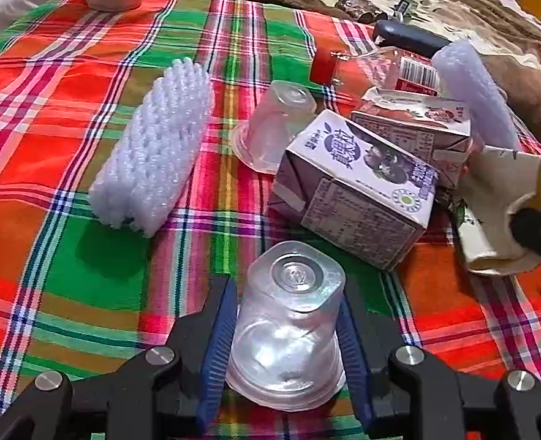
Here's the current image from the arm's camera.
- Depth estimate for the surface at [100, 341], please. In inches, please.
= 4.9
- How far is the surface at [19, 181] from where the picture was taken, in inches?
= 6.4
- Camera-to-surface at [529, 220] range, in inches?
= 5.8
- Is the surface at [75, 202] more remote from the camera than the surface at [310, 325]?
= Yep.
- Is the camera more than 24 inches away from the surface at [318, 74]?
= Nope.
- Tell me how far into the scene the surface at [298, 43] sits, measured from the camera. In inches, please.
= 13.8
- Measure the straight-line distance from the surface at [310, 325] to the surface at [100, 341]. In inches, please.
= 3.0
